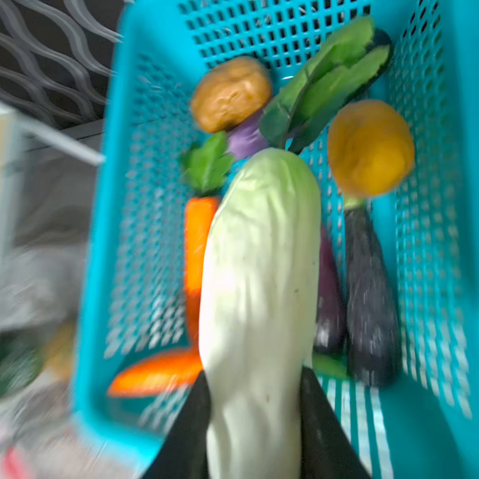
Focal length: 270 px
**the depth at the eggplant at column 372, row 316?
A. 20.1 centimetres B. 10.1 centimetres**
A. 20.1 centimetres

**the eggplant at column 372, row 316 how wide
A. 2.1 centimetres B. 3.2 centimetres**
B. 3.2 centimetres

